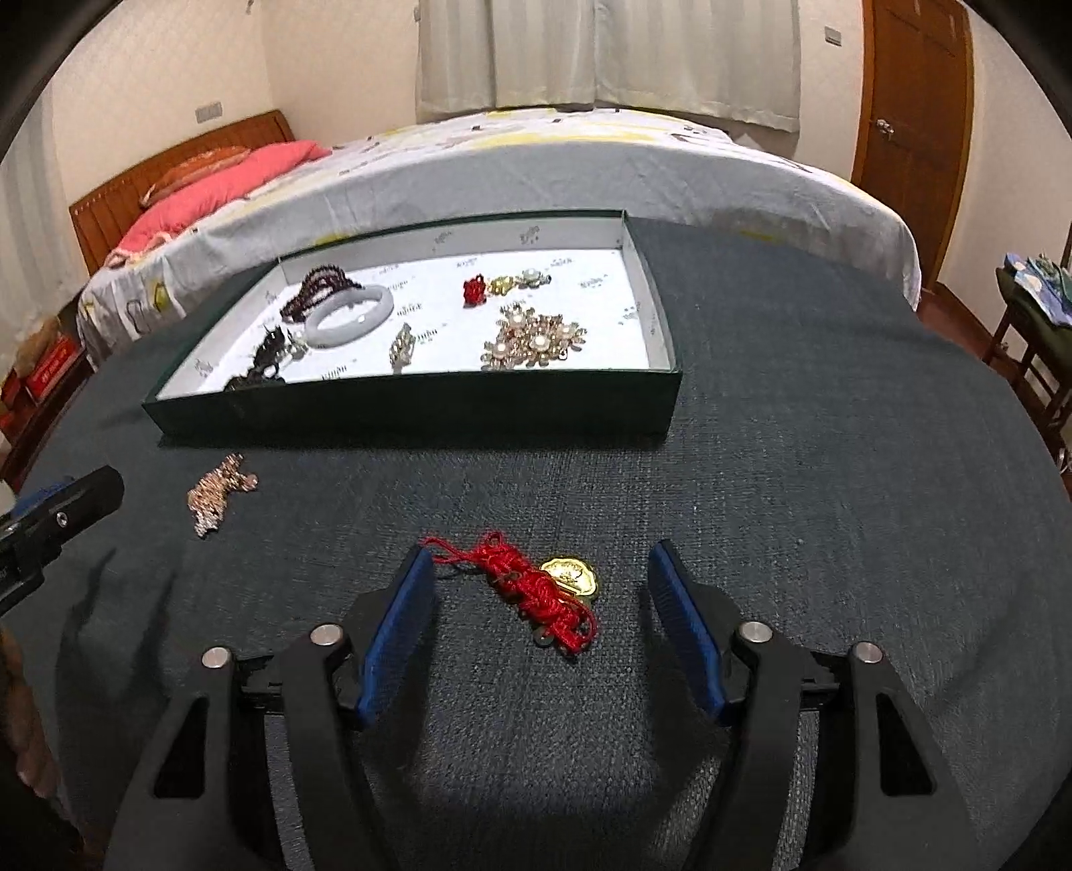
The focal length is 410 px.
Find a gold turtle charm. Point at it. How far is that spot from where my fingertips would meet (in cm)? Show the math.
Where the fingertips would meet: at (545, 563), depth ~ 12.9 cm
Gold turtle charm: at (571, 573), depth ~ 12.9 cm
Forward = object depth - fingertip depth = 12.9 - 12.9 = 0.0 cm
Right of the fingertips ~ 0.8 cm
Down from the fingertips ~ 0.3 cm
Distance = sqrt(forward**2 + right**2 + down**2) = sqrt(0.0**2 + 0.8**2 + 0.3**2) = 0.9 cm
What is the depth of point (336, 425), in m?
0.18
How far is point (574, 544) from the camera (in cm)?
14.3
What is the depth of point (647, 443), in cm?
17.1
